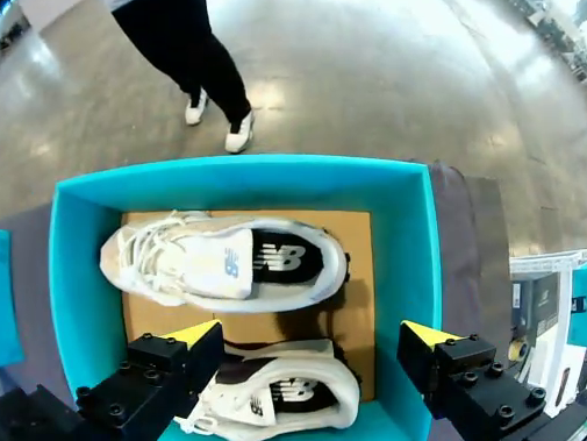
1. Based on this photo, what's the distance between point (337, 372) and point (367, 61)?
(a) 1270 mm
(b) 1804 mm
(b) 1804 mm
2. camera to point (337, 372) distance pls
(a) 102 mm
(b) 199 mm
(b) 199 mm
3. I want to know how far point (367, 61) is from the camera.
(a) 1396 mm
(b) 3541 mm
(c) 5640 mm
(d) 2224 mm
(a) 1396 mm
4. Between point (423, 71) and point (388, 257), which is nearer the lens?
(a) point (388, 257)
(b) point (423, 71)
(a) point (388, 257)
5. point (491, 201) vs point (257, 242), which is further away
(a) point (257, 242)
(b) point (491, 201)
(b) point (491, 201)
